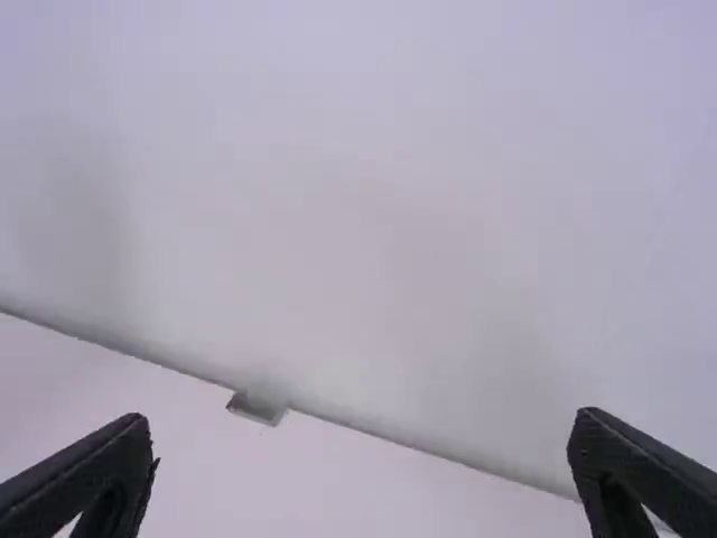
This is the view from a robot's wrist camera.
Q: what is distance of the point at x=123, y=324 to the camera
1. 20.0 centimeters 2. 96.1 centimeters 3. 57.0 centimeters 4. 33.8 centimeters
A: 3.
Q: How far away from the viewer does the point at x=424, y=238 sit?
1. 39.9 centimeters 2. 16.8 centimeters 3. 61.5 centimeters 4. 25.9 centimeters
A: 1.
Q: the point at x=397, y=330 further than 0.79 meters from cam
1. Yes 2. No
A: 2.
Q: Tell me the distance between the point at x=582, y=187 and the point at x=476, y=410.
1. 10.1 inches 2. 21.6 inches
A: 1.
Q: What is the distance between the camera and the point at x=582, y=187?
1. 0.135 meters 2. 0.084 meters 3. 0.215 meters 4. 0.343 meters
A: 4.
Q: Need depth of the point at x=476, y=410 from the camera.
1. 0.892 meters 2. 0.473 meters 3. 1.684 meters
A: 2.
